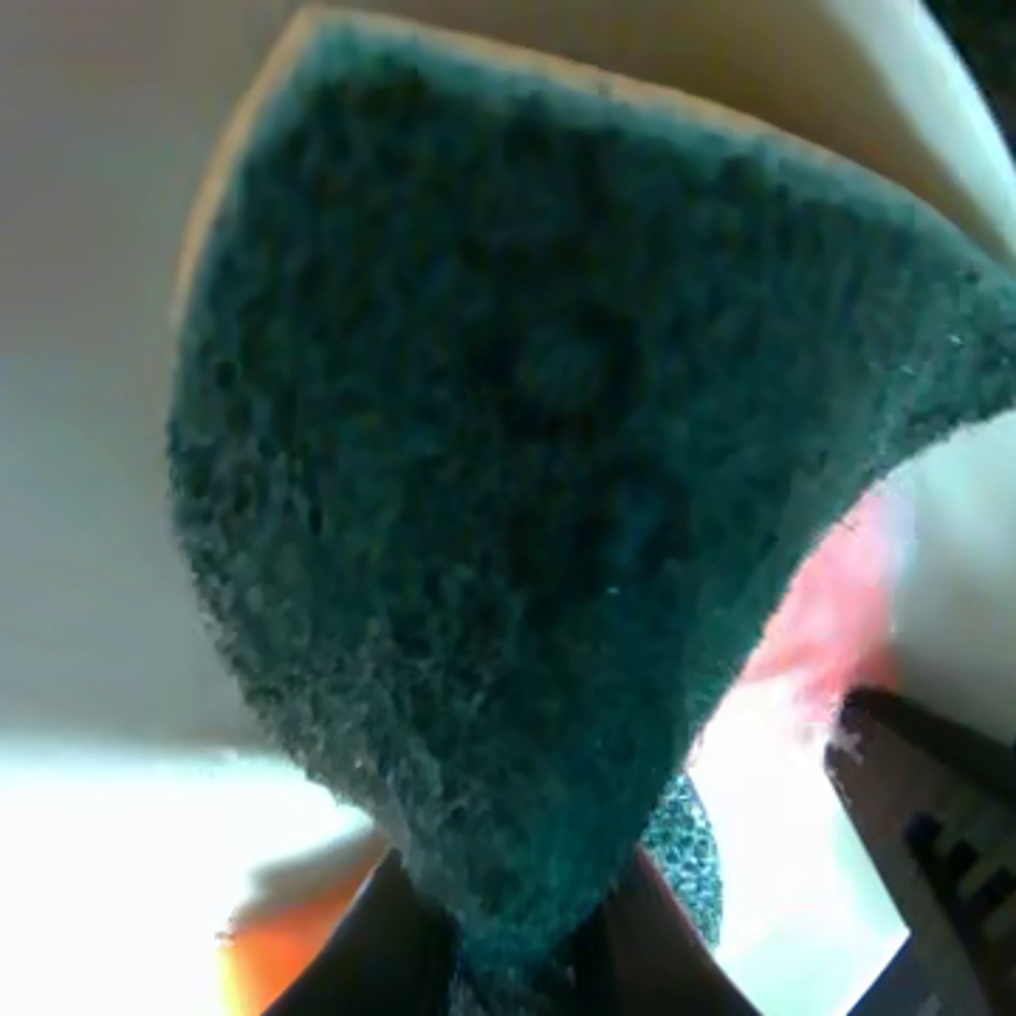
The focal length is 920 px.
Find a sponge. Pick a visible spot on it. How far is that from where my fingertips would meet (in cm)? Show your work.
Where the fingertips would meet: at (504, 834), depth ~ 9.5 cm
Sponge: at (585, 328), depth ~ 6.5 cm
Ahead = object depth - fingertip depth = 6.5 - 9.5 = -3.0 cm
Right of the fingertips ~ 0.6 cm
Down from the fingertips ~ -4.6 cm
Distance = sqrt(ahead**2 + right**2 + down**2) = sqrt((-3.0)**2 + 0.6**2 + (-4.6)**2) = 5.5 cm
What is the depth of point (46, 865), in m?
0.095
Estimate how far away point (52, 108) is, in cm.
6.3
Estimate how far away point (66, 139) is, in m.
0.064
